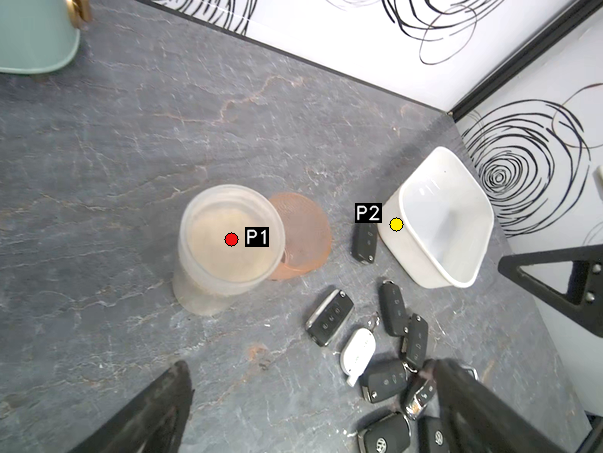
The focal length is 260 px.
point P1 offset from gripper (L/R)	left: 49 mm
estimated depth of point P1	159 mm
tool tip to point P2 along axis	259 mm
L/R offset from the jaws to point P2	right: 118 mm
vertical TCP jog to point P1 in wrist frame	up: 9 mm
